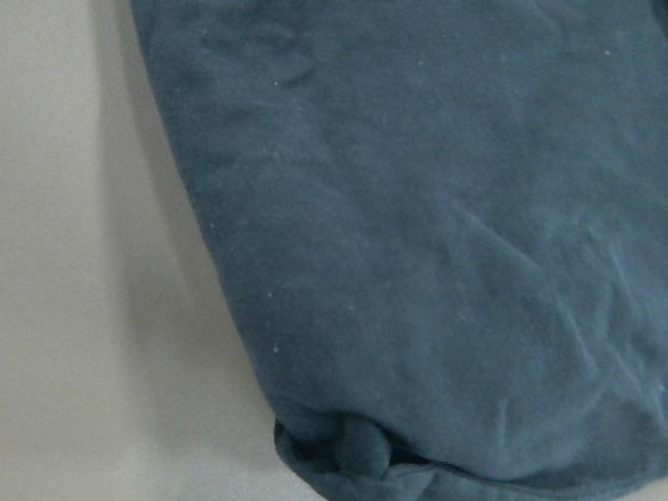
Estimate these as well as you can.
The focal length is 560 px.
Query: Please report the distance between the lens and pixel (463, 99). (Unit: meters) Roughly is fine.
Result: Looks like 0.21 meters.
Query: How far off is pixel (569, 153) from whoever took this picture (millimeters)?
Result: Roughly 221 millimeters from the viewpoint.
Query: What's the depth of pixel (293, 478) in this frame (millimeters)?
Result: I'd say 186 millimeters.
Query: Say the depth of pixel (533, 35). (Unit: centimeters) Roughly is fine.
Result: Somewhere near 22 centimeters.
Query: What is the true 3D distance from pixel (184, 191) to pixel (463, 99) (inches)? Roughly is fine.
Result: They're about 4 inches apart.
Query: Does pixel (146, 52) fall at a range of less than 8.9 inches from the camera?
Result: yes
